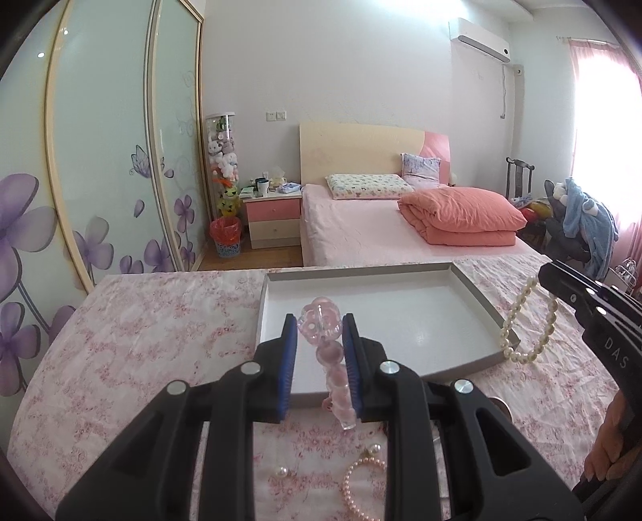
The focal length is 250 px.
<question>camera to the spot at pixel (198,95) distance pls</question>
<answer>Approx. 1.59 m</answer>
<question>Quick check: how far is the spot at pixel (329,419) from the spot at pixel (338,224)?</question>
<answer>Approx. 1.25 m</answer>
<question>what is distance of the spot at pixel (305,469) to the camera</question>
<answer>Approx. 0.16 m</answer>
<question>I need to know which is nearer the camera, the spot at pixel (266,279) or the spot at pixel (329,419).</question>
<answer>The spot at pixel (329,419)</answer>
<question>Range to the spot at pixel (338,224)?</question>
<answer>Approx. 1.40 m</answer>
